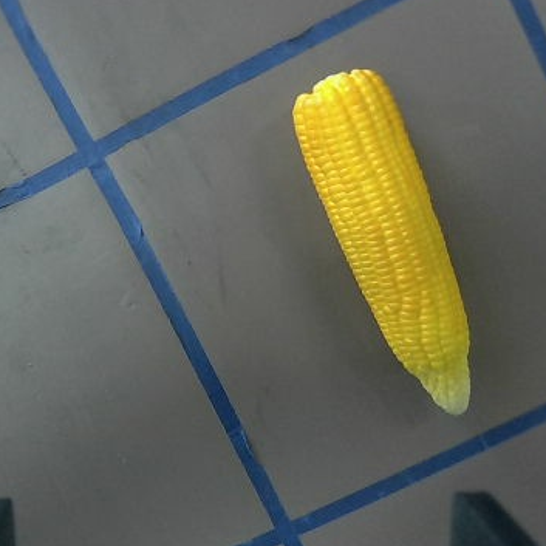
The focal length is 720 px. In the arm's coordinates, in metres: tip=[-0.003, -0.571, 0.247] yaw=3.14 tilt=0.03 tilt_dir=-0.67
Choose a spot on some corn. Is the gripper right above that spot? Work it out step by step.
Corn: at (358, 152)
Spot straight below the gripper: (202, 320)
Gap right in the image ≈ 0.075 m
Gap up in the image ≈ 0.090 m
Image right, in the arm's axes = (cos(yaw), sin(yaw)) = (cos(3.14), sin(3.14)) = (-1.000, 0.002)
Image up, in the arm's axes = (-sin(yaw), cos(yaw)) = (-0.002, -1.000)
Move = gap right × image right + gap up × image up = 0.075 × (-1.000, 0.002) + 0.090 × (-0.002, -1.000) = (-0.075, -0.090) m
Target = tip + move = (-0.003, -0.571) + (-0.075, -0.090) = (-0.078, -0.661) m
Length of the move = √((-0.075)² + (-0.090)²) = 0.117 m
Lined up (within 0.02 m)? 0.117 ≥ 0.02, so no
